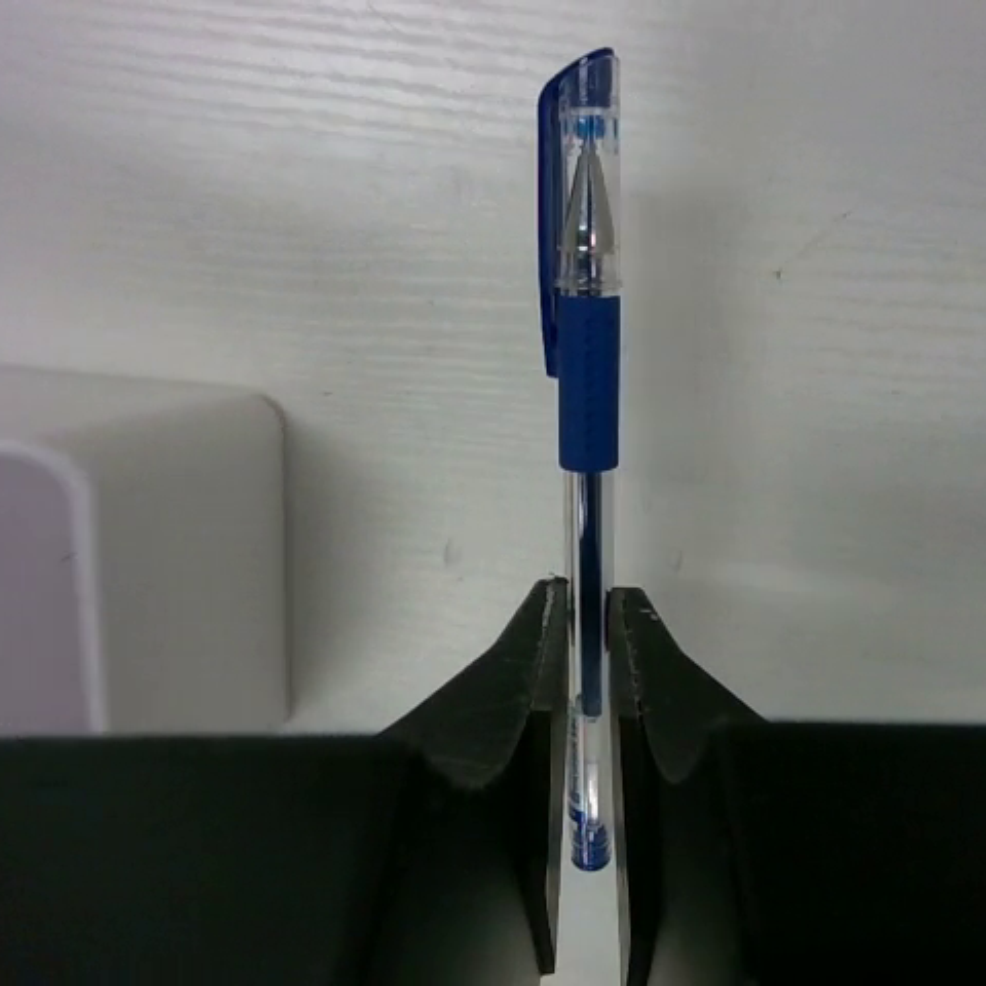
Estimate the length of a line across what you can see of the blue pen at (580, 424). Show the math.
Actual span ≈ 14.5 cm
Opposite edges: (577, 60), (584, 868)
Apparent span = sqrt((584 - 577)^2 + (868 - 60)^2) = 808 px
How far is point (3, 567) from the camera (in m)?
0.16
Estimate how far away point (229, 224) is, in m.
0.18
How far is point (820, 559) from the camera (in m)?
0.19
